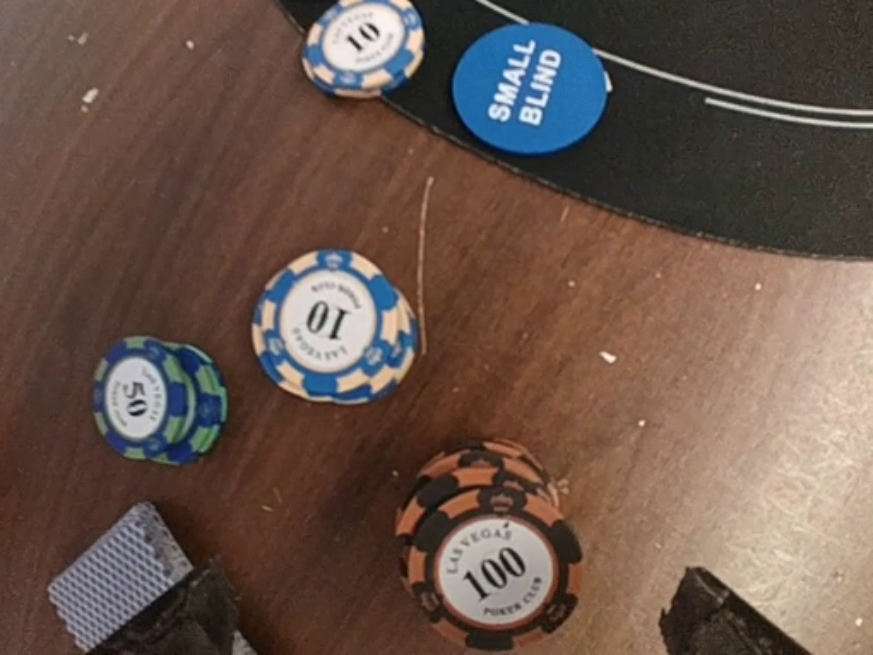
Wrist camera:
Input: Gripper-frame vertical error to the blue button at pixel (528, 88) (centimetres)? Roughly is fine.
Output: up 8
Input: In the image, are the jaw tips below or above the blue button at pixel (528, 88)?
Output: below
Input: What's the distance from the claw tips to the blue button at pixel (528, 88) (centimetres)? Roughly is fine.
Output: 15
